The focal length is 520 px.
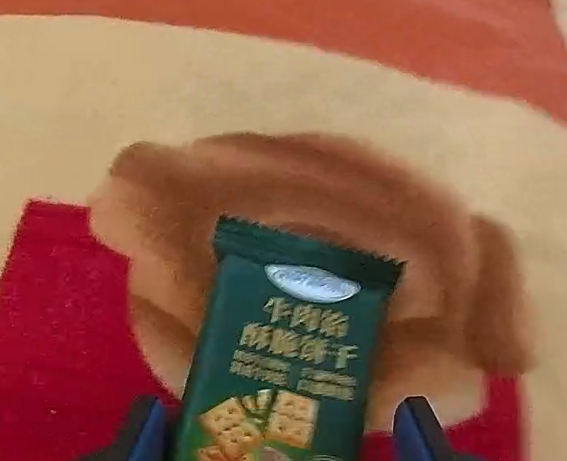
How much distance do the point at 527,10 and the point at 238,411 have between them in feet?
0.924

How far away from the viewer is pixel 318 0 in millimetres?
223

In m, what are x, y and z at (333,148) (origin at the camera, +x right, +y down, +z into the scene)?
(0.017, -0.028, 0.173)

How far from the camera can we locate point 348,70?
19.7 cm

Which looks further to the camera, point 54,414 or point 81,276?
point 81,276

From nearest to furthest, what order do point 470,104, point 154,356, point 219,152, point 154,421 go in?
point 154,421 < point 154,356 < point 219,152 < point 470,104

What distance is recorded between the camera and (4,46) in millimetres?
179

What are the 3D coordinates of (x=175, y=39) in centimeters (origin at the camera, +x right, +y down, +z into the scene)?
(-4.2, -7.6, 19.2)

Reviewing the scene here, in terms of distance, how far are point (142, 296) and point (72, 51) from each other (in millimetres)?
109

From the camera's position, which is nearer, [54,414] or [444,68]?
[54,414]

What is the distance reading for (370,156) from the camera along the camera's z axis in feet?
0.573

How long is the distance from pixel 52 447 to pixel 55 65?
13.7 cm

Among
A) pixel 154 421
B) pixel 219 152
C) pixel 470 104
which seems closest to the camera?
pixel 154 421

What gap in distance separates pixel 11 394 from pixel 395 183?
0.133 m

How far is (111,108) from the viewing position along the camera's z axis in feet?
0.552

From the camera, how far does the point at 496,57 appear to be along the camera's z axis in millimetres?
227

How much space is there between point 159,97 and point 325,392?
0.115 metres

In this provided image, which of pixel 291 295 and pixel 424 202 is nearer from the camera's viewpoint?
pixel 291 295

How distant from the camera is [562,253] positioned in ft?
0.553

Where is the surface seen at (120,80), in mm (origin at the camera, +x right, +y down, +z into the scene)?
(-58, -55, 176)

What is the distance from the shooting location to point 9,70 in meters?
0.172

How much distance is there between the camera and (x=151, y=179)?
0.155 meters

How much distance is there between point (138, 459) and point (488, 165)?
15.8cm
